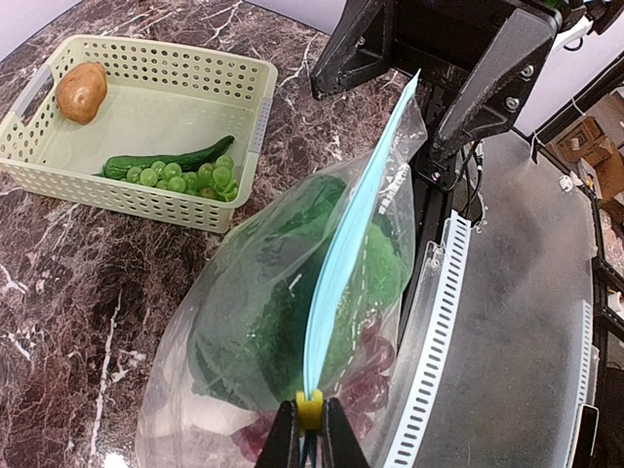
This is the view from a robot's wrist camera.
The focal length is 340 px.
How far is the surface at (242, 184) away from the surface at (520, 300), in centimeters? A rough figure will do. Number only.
44
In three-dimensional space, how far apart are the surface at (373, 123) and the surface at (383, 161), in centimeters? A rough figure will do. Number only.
41
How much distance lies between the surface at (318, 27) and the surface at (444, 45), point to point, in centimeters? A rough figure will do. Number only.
56
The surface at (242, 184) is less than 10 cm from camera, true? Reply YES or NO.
NO
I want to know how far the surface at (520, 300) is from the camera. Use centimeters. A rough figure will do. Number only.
44
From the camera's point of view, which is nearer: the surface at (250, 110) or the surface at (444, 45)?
surface at (444, 45)
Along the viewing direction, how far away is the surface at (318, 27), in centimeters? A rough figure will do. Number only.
60
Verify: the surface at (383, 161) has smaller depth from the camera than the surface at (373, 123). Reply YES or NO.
YES
